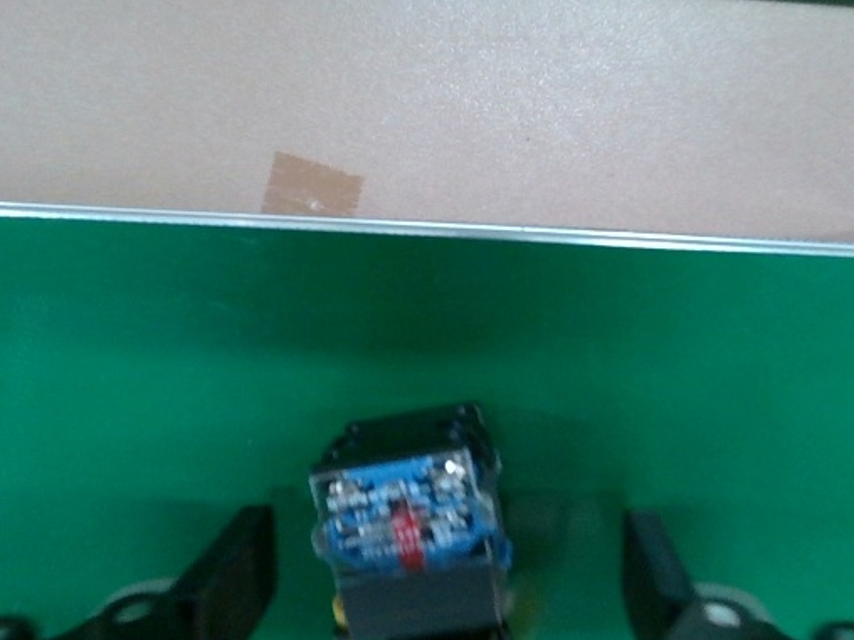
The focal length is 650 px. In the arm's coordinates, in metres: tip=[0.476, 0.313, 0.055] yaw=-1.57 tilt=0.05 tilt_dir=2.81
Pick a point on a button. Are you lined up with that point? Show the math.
Button: pixel (409, 538)
Spot straight below the gripper: (454, 531)
Error right in the image ≈ -0.006 m
Error up in the image ≈ 0.021 m
Image right, in the arm's axes = (cos(yaw), sin(yaw)) = (cos(-1.57), sin(-1.57)) = (0.001, -1.000)
Image up, in the arm's axes = (-sin(yaw), cos(yaw)) = (1.000, 0.001)
Move = error right * image right + error up * image up = -0.006 * (0.001, -1.000) + 0.021 * (1.000, 0.001) = (0.021, 0.006) m
Target = tip + move = (0.476, 0.313) + (0.021, 0.006) = (0.497, 0.319) m
Length of the move = sqrt(0.021^2 + 0.006^2) = 0.022 m
Lined up (within 0.02 m)? 0.022 >= 0.02, so no
